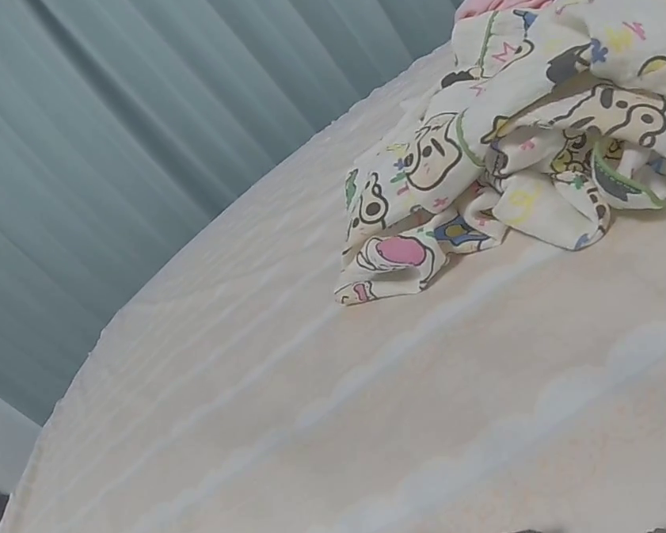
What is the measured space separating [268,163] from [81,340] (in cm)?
122.5

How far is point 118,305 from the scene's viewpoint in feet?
5.871

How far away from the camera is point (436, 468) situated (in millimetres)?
130

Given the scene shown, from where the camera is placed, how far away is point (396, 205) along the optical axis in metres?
0.220

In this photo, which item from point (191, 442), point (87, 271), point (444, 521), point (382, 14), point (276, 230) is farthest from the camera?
point (87, 271)

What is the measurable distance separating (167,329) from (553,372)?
59.4 cm

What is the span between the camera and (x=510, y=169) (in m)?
0.182

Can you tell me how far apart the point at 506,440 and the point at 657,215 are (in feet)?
0.389

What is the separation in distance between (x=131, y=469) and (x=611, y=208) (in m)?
0.419

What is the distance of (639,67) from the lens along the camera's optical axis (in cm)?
12.3

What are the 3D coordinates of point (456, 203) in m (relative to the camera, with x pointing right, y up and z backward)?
(0.063, 0.034, -0.210)

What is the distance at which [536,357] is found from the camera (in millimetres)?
135

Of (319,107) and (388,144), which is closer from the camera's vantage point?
(388,144)

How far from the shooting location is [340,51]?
1.352 meters

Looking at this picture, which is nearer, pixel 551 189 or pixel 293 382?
pixel 551 189

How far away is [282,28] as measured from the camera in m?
1.324

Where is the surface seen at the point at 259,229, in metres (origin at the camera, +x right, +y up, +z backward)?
(-0.114, 0.058, -0.655)

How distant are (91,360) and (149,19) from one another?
1.085m

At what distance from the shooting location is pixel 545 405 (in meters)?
0.118

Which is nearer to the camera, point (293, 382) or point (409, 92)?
point (293, 382)

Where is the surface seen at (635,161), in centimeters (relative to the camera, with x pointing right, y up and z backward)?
(11.6, 4.7, -13.4)

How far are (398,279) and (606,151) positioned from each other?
12.7cm

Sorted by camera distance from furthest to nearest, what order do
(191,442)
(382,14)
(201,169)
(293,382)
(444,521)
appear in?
(201,169), (382,14), (191,442), (293,382), (444,521)
